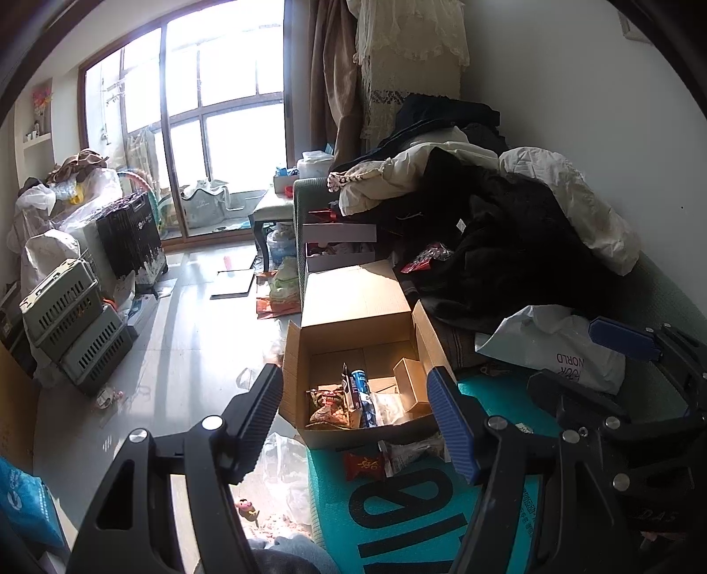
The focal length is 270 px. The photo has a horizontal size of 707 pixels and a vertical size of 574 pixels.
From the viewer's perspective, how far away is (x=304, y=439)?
0.39m

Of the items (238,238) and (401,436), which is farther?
(238,238)

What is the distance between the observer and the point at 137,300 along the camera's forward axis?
1.26 m

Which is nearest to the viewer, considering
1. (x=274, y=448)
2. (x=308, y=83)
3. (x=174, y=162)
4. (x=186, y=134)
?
(x=274, y=448)

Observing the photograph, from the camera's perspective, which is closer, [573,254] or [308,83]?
[573,254]

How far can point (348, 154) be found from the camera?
118.4 centimetres

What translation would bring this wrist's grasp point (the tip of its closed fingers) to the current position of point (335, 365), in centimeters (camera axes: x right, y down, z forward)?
(-3.6, 10.6, 43.1)

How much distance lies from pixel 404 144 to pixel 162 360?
1347mm

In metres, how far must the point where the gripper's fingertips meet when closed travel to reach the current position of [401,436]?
0.34

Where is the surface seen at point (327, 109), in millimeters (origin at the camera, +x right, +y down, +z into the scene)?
(-154, -1156, 1355)

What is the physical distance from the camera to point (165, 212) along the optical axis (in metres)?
2.07

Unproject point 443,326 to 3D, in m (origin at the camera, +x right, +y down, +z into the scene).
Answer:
(0.190, 0.058, 0.545)

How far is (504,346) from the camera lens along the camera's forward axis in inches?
17.52

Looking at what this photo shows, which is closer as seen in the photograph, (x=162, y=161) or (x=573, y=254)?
(x=573, y=254)

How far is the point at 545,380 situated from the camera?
0.09 metres

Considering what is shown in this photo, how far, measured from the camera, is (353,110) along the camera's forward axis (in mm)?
1093

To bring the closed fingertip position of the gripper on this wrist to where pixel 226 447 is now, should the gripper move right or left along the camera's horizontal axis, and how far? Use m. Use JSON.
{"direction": "left", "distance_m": 0.038}

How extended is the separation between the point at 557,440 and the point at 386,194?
2.488 feet

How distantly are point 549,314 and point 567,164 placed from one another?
13.67 inches

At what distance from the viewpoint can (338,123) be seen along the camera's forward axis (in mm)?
1121

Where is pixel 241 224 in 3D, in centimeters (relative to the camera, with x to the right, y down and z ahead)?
(-94.2, -63.2, 210.7)

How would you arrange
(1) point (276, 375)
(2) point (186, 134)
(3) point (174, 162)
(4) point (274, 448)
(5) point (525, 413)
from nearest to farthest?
(1) point (276, 375) → (5) point (525, 413) → (4) point (274, 448) → (3) point (174, 162) → (2) point (186, 134)

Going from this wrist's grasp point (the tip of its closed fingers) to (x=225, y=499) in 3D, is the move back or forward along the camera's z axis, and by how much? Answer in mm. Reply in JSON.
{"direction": "back", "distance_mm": 84}

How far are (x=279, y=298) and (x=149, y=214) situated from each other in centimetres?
113.5

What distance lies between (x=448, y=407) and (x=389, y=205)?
2.459 feet

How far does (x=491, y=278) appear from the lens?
0.50m

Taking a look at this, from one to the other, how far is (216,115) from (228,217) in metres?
1.17
